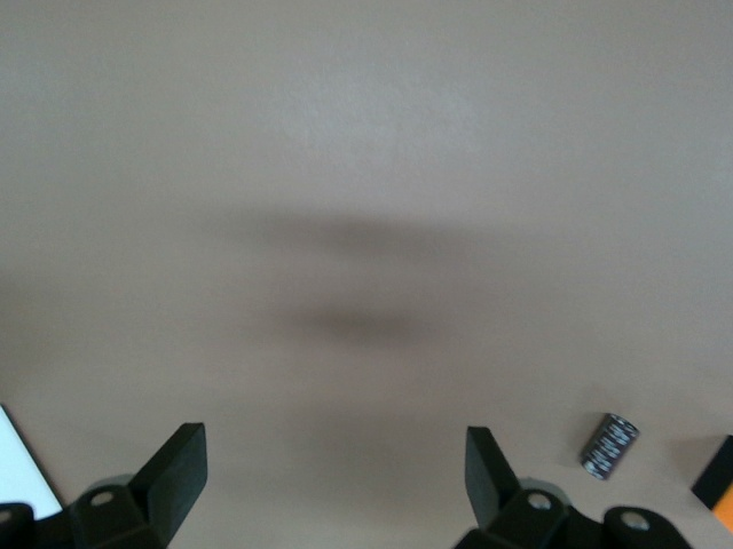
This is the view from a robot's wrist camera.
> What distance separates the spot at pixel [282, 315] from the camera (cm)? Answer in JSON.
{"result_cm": 43.5}
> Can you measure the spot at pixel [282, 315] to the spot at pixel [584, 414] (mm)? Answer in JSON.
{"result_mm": 327}
